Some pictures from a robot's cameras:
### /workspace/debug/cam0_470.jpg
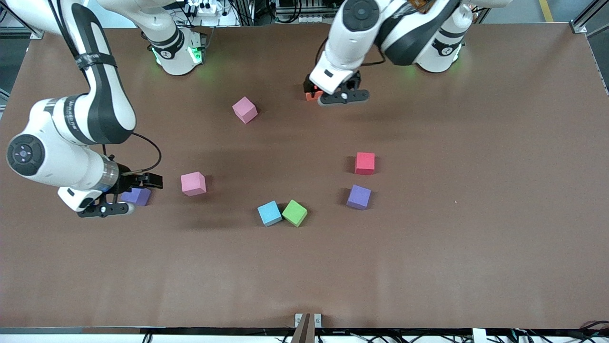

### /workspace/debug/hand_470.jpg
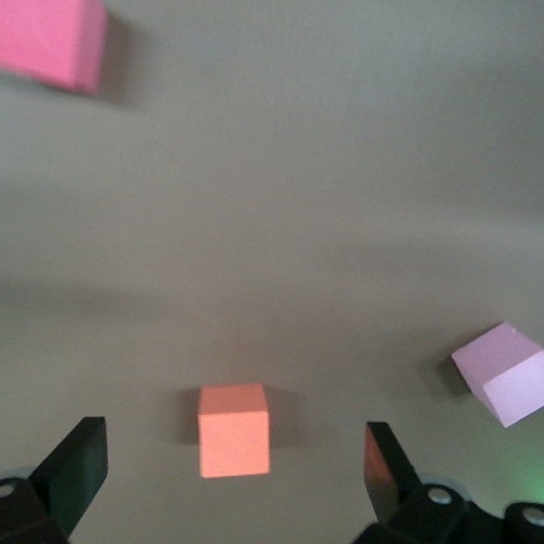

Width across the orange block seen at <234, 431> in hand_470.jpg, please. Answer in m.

0.061m

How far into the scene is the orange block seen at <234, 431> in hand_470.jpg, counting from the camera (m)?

0.384m

